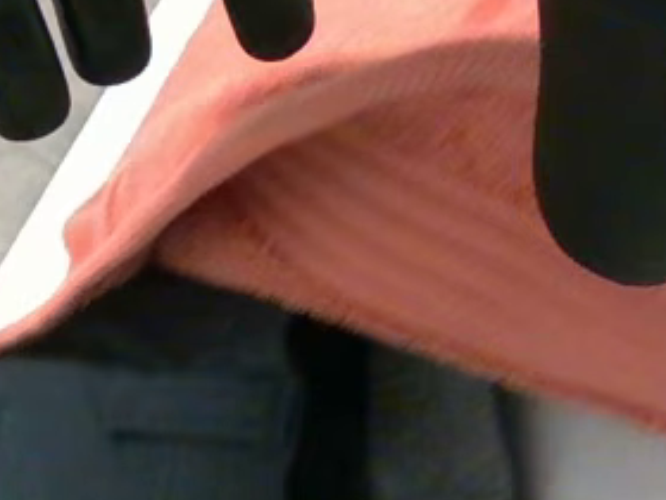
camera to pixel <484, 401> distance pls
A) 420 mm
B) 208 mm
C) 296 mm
B
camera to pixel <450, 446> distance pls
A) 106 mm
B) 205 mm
B
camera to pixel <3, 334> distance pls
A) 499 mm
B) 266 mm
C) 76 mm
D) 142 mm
B
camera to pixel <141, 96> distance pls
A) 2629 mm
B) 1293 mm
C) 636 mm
C
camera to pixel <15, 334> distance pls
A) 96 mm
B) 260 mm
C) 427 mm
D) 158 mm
B
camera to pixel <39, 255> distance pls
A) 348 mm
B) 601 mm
B
